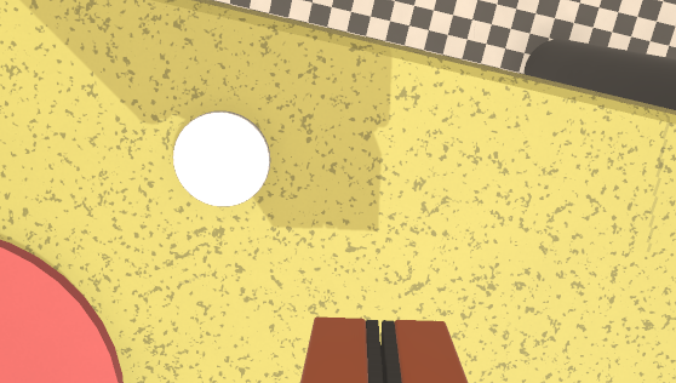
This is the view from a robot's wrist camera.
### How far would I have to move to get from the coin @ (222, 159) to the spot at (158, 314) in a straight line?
approx. 4.3 centimeters

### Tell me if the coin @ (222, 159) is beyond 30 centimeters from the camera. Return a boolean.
false

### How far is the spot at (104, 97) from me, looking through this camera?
approx. 17.6 centimeters

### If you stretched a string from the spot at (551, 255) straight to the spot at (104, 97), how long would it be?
approx. 11.2 centimeters

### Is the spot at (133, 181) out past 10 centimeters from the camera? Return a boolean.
true

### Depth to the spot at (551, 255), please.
approx. 18.3 centimeters

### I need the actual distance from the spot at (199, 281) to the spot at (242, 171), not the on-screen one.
approx. 3.1 centimeters

